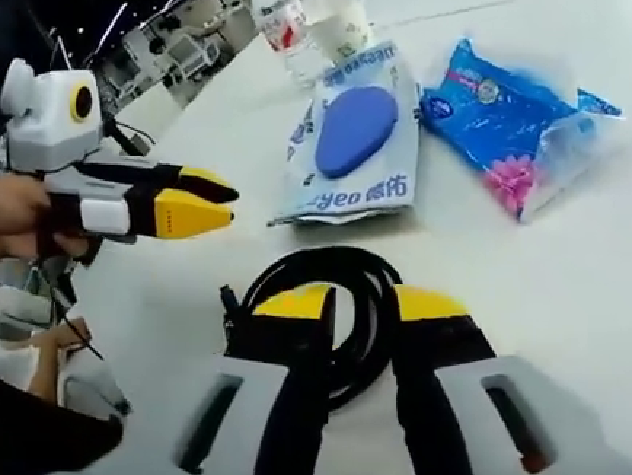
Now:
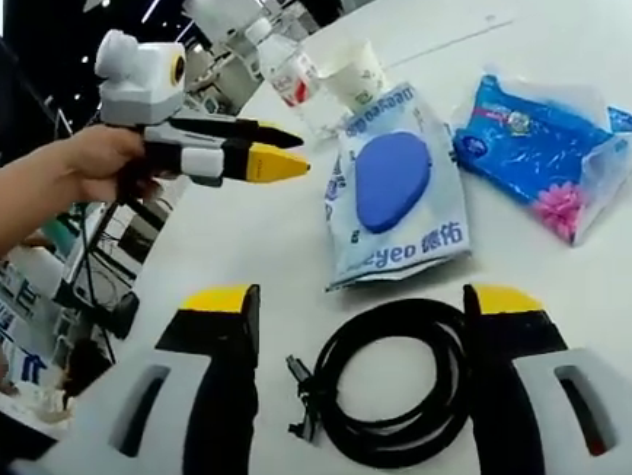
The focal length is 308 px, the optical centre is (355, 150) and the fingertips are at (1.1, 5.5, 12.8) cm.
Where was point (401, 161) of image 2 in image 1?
[367, 113]
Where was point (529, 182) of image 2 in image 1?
[485, 150]
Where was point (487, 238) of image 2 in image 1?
[433, 198]
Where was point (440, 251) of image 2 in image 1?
[382, 202]
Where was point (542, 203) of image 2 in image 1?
[494, 173]
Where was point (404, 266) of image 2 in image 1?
[344, 211]
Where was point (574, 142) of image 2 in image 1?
[541, 117]
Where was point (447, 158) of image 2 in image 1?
[411, 115]
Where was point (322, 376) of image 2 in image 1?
[247, 308]
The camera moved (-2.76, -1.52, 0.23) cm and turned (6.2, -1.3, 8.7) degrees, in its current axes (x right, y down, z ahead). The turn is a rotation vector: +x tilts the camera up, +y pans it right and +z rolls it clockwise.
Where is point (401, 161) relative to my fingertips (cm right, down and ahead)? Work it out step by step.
Match in image 1: (367, 113)
Lens distortion: small
Without the rotation = (367, 113) rotated by (-6.2, 1.3, -8.7) degrees = (371, 144)
Disparity in x = 371 − 401 = -30 px
Pixels from centre = 371 − 355 = 16 px
Depth = (focal length × move right − pixels from centre × move ahead) ÷ disparity = (308 × (-2.76) − 16 × 0.23) ÷ (-30) = (-850.08 − 3.68) ÷ (-30) = -853.76 ÷ (-30) = 28.5 cm
Right of the camera = (x − centre x) × depth ÷ focal length = (401 − 355) × 28.5 ÷ 308 = 4.3 cm
Down from the camera = (y − centre y) × depth ÷ focal length = (161 − 150) × 28.5 ÷ 308 = 1.0 cm
From the fingertips = (right, down, depth) − fingertips = (4.3, 1.0, 28.5) − (1.1, 5.5, 12.8) = (3.2, -4.5, 15.7) cm
Would the fingertips close on that exact spot? no
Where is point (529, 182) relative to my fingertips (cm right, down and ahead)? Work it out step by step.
Match in image 1: (485, 150)
Lens distortion: too large to triangulate
Depth ≈ 18.7 cm
Right of the camera ≈ 11.9 cm
Down from the camera ≈ 2.2 cm
From the fingertips = (right, down, depth) − fingertips = (11.9, 2.2, 18.7) − (1.1, 5.5, 12.8) = (10.8, -3.3, 5.9) cm
Would the fingertips close on that exact spot? no
